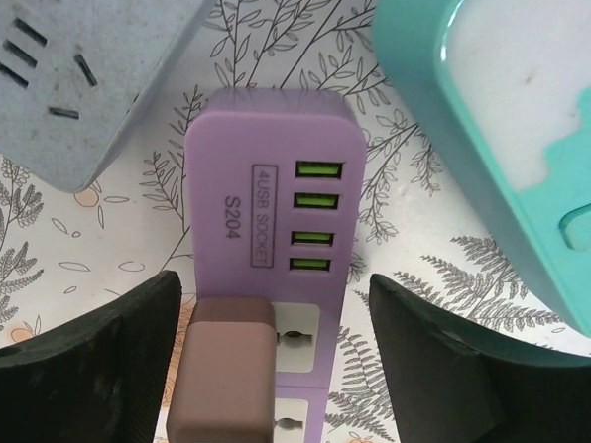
Of the grey-blue power strip and the purple socket, the object located farther from the end-effector's fingertips is the grey-blue power strip.
Horizontal move in the image needed to bring the brown plug to the grey-blue power strip: left.
In image terms, the vertical direction the grey-blue power strip must move to reach the brown plug is down.
